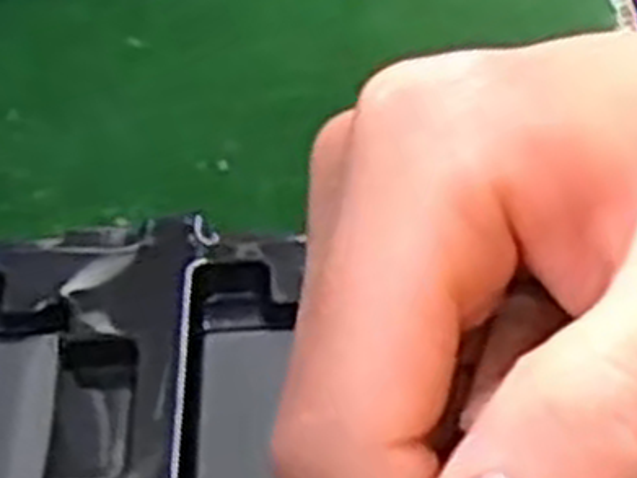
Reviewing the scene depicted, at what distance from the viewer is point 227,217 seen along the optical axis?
0.408 m

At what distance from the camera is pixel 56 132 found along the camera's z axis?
43.4 centimetres

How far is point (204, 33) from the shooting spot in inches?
18.32

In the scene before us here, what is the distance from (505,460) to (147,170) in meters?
0.290

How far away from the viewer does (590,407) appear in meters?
0.142

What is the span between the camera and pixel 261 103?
0.441 meters

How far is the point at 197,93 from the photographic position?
1.464 feet

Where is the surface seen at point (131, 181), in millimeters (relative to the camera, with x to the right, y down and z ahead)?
(-59, -18, 417)

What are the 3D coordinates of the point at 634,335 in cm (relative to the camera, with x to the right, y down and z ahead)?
(3.6, 1.1, 14.6)

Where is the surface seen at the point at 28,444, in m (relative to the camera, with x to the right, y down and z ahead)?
(-0.060, 0.043, 0.281)

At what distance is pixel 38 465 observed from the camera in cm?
27.9

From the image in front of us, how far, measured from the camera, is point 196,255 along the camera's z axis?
292 millimetres

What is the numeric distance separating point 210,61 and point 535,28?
0.406 ft

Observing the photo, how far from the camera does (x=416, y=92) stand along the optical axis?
16.4 cm
